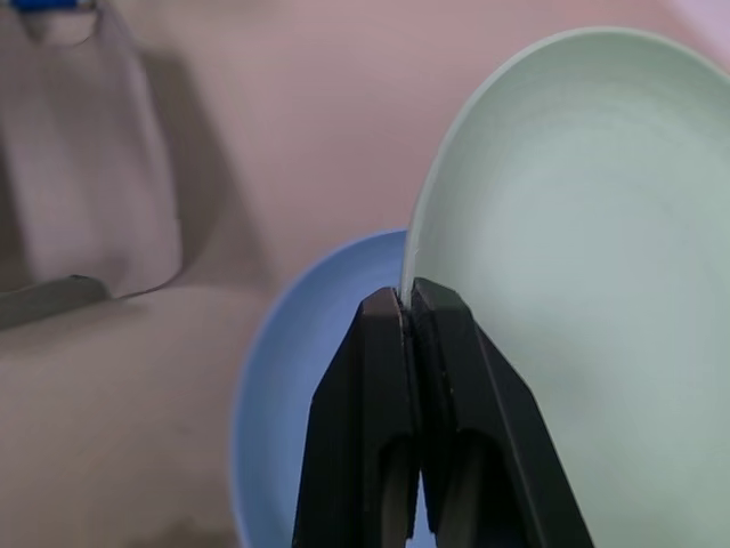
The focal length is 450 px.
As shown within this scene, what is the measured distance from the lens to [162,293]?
20.8 cm

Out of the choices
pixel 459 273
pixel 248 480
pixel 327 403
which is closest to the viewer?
pixel 327 403

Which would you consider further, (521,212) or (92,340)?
(92,340)

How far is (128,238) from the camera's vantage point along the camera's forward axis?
21.4cm

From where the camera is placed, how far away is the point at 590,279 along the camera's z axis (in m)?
0.138

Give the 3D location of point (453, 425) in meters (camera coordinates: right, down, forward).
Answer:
(0.013, 0.021, 0.061)

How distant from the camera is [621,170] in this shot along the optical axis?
151 mm

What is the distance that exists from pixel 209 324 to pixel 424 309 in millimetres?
154

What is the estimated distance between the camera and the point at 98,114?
0.243 m

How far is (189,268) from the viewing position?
218mm

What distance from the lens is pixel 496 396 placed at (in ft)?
0.213

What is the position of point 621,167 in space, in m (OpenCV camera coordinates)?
(0.089, -0.037, 0.152)

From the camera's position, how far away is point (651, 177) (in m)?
0.156

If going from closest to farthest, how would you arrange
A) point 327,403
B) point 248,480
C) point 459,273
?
point 327,403 < point 459,273 < point 248,480

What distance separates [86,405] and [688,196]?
0.795ft

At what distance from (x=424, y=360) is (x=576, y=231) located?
0.092 m

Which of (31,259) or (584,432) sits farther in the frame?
(31,259)

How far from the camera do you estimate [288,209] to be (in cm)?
25.2

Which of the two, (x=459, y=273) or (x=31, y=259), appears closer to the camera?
(x=459, y=273)

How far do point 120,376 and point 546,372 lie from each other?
0.166 metres

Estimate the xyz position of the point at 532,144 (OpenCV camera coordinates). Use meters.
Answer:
(0.053, -0.040, 0.136)

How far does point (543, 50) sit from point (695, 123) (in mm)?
77
